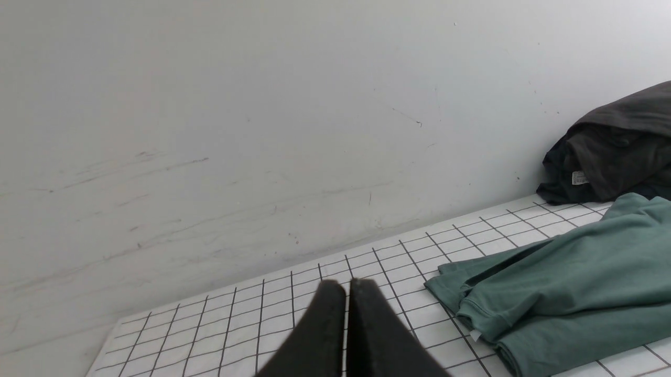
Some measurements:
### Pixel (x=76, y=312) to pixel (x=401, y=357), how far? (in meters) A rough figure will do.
Approximately 0.87 m.

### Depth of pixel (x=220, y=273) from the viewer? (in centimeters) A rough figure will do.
That's 81 cm.

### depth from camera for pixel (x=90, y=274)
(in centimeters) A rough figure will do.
Roughly 79 cm from the viewpoint.

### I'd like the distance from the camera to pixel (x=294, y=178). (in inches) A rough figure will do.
Close to 31 in.

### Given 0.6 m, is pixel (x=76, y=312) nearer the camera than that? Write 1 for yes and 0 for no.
0

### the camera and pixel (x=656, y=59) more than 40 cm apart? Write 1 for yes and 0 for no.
1

